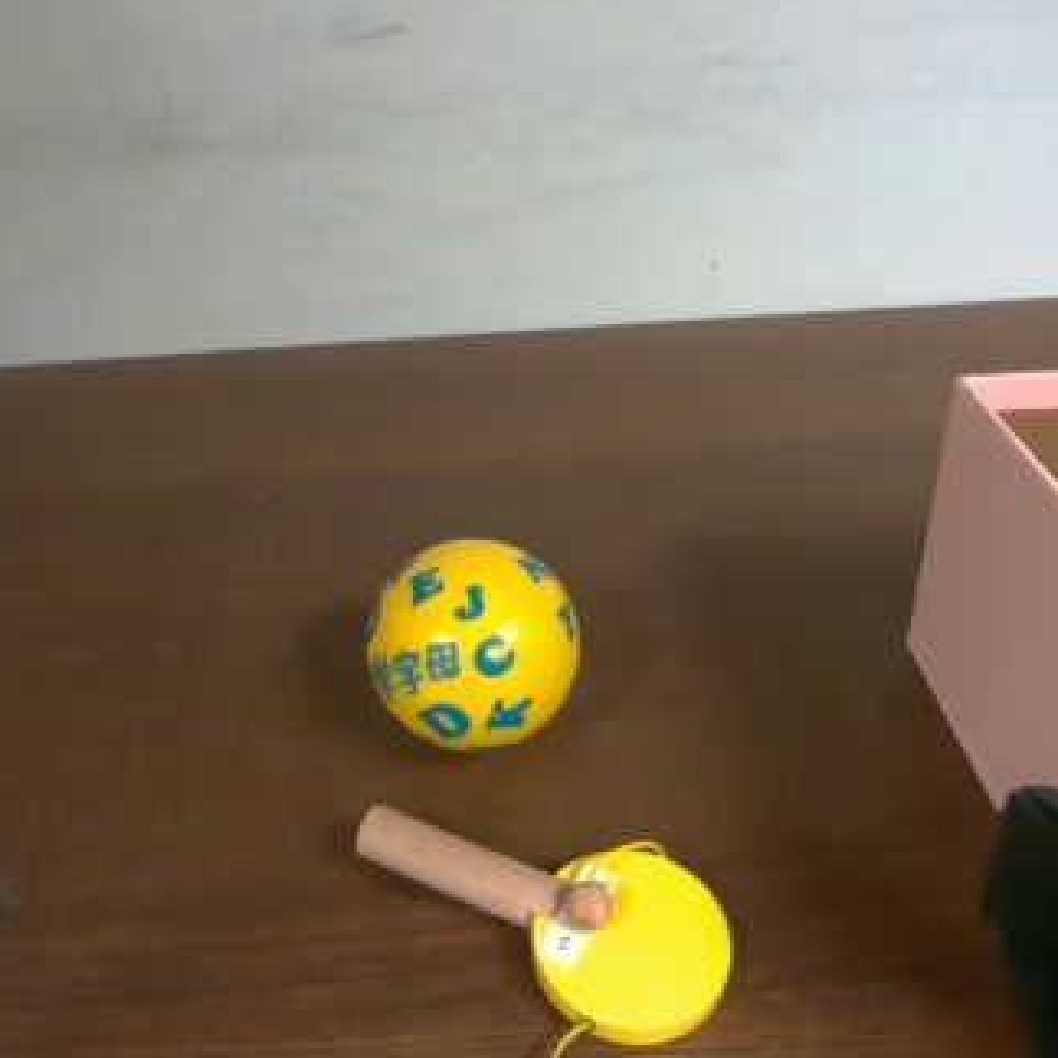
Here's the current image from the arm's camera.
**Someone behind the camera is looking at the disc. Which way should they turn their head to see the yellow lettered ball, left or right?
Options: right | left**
left

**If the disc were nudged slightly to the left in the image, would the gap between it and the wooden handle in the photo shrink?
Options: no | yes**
yes

